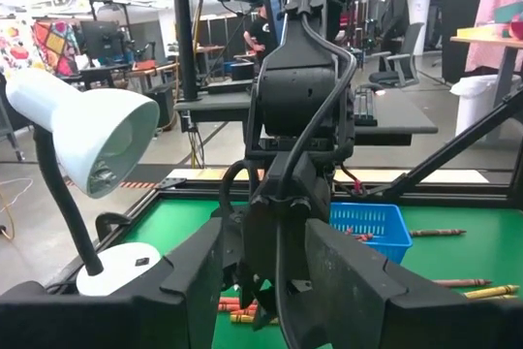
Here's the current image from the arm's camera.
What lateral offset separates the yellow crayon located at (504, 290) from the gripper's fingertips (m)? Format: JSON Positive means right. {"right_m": 0.326}
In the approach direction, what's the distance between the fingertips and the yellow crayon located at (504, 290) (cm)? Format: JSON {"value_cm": 22.4}
